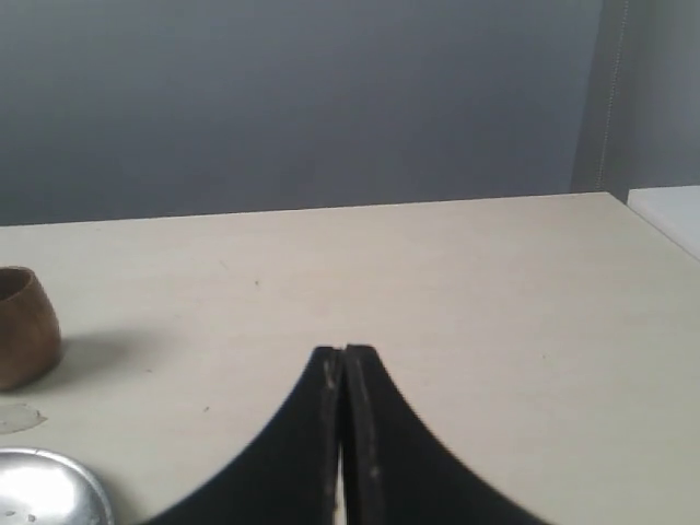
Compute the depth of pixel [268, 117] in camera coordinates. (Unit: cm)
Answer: Pixel [268, 117] sits about 86.5 cm away.
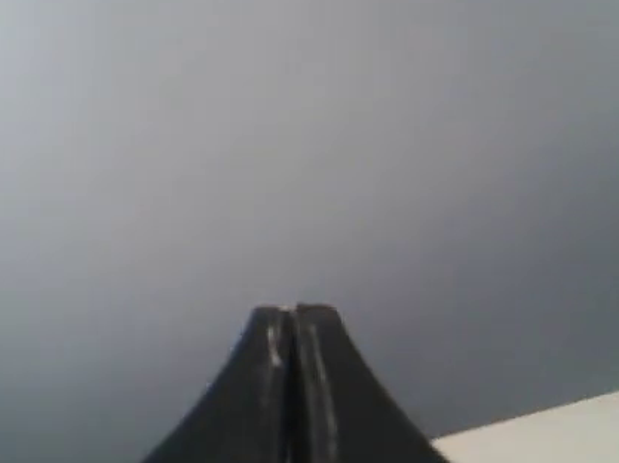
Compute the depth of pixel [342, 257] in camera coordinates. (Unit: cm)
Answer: Pixel [342, 257] sits about 93.6 cm away.
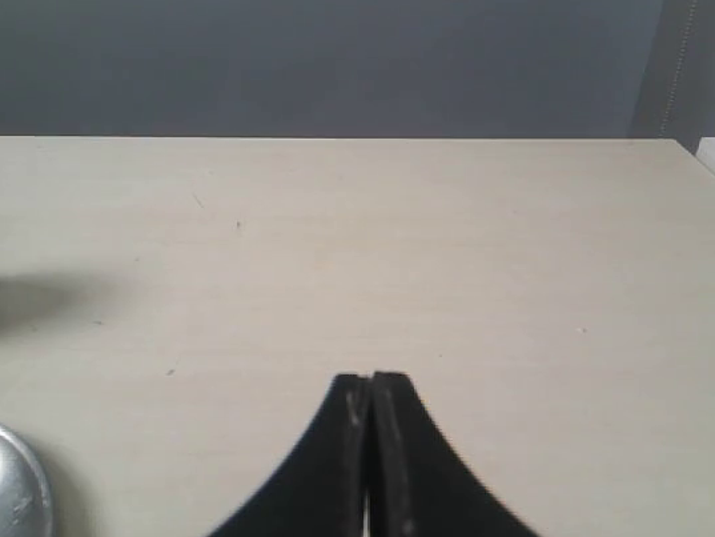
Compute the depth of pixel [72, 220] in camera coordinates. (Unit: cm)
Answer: Pixel [72, 220] sits about 53.3 cm away.
